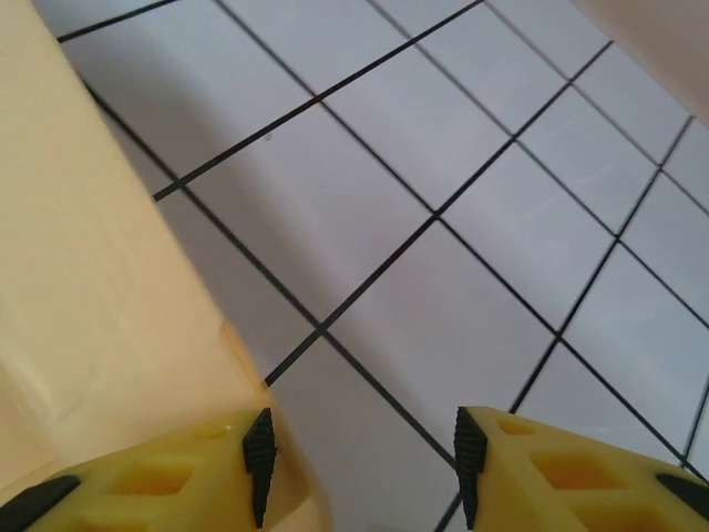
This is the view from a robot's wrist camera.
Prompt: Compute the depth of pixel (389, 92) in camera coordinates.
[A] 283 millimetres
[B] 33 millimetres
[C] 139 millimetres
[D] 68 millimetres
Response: [A]

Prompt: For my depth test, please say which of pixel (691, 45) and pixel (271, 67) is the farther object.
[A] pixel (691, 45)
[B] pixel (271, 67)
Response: [A]

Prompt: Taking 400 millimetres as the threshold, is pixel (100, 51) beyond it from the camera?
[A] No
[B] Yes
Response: [A]

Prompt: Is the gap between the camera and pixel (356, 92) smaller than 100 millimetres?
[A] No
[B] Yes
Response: [A]

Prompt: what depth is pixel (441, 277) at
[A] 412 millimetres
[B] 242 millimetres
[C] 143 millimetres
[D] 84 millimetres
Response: [B]

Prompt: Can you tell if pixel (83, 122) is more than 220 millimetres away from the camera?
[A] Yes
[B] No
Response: [B]

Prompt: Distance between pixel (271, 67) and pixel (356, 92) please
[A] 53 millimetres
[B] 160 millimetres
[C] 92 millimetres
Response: [A]

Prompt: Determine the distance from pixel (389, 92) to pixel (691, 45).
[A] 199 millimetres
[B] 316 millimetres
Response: [B]

